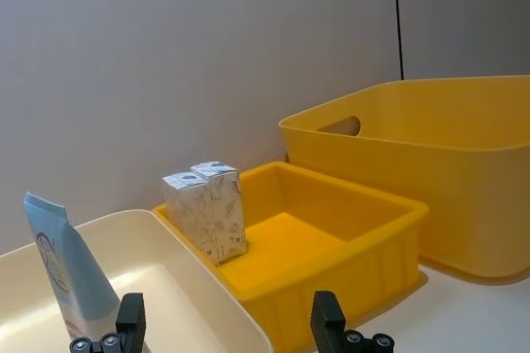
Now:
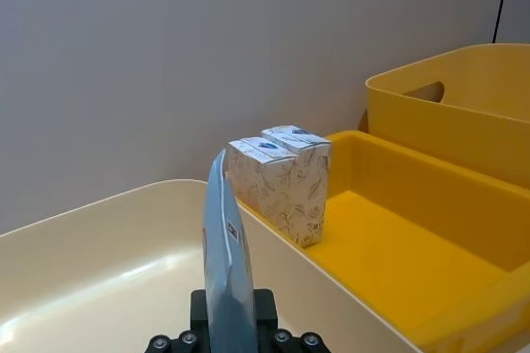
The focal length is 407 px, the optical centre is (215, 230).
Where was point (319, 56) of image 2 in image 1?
[237, 105]
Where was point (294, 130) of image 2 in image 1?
[214, 164]
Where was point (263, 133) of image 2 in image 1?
[192, 168]
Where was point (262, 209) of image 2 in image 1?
[184, 226]
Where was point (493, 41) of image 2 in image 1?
[402, 78]
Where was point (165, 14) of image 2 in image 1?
[102, 88]
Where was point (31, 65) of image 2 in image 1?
[4, 133]
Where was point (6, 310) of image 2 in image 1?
out of view
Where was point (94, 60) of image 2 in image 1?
[51, 125]
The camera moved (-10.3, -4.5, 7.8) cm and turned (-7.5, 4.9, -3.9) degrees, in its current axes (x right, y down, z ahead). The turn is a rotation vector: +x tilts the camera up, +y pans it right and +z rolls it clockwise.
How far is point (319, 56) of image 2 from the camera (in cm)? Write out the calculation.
In image 1: (237, 105)
Lens distortion: small
Without the rotation = (237, 105) rotated by (7.5, -4.9, 3.9) degrees = (213, 45)
Parallax in x = 213 − 319 = -106 px
Pixels from centre = 213 − 215 = -2 px
Depth = (focal length × move right − pixels from centre × move ahead) ÷ parallax = (407 × (-10.3) − (-2) × 7.8) ÷ (-106) = (-4192.1 − (-15.6)) ÷ (-106) = -4176.5 ÷ (-106) = 39.4 cm
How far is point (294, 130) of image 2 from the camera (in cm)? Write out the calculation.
In image 1: (214, 164)
Lens distortion: small
Without the rotation = (214, 164) rotated by (7.5, -4.9, 3.9) degrees = (185, 106)
Parallax in x = 185 − 294 = -109 px
Pixels from centre = 185 − 215 = -30 px
Depth = (focal length × move right − pixels from centre × move ahead) ÷ parallax = (407 × (-10.3) − (-30) × 7.8) ÷ (-109) = (-4192.1 − (-234)) ÷ (-109) = -3958.1 ÷ (-109) = 36.3 cm
